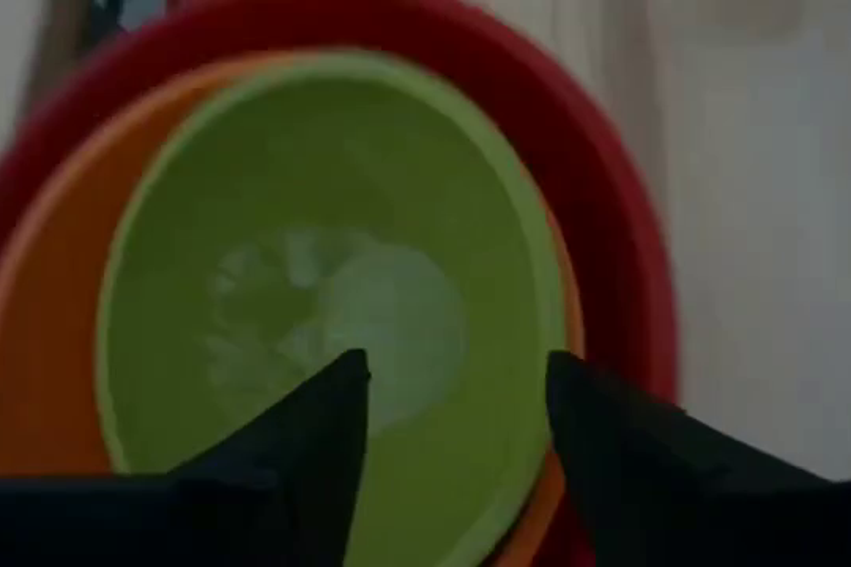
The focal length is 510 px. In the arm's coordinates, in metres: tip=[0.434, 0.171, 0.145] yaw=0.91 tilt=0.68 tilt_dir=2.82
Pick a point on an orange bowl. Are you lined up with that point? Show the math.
Orange bowl: at (41, 315)
Going straight down, the gripper lands at: (527, 412)
Offset right in the image ≈ -0.181 m
Offset up in the image ≈ 0.034 m
Image right, in the arm's axes = (cos(yaw), sin(yaw)) = (cos(0.91), sin(0.91)) = (0.614, 0.790)
Image up, in the arm's axes = (-sin(yaw), cos(yaw)) = (-0.790, 0.614)
Move = offset right · image right + offset up · image up = -0.181 · (0.614, 0.790) + 0.034 · (-0.790, 0.614) = (-0.138, -0.122) m
Goal = tip + move = (0.434, 0.171) + (-0.138, -0.122) = (0.296, 0.049) m
Length of the move = √((-0.138)² + (-0.122)²) = 0.184 m
Lined up (within 0.02 m)? 0.184 ≥ 0.02, so no
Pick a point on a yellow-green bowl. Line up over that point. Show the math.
Yellow-green bowl: at (325, 205)
Going straight down, the gripper lands at: (527, 412)
Offset right in the image ≈ -0.080 m
Offset up in the image ≈ 0.090 m
Image right, in the arm's axes = (cos(yaw), sin(yaw)) = (cos(0.91), sin(0.91)) = (0.614, 0.790)
Image up, in the arm's axes = (-sin(yaw), cos(yaw)) = (-0.790, 0.614)
Move = offset right · image right + offset up · image up = -0.080 · (0.614, 0.790) + 0.090 · (-0.790, 0.614) = (-0.120, -0.008) m
Goal = tip + move = (0.434, 0.171) + (-0.120, -0.008) = (0.314, 0.163) m
Length of the move = √((-0.120)² + (-0.008)²) = 0.120 m
Already lined up (within 0.02 m)? 0.120 ≥ 0.02, so no
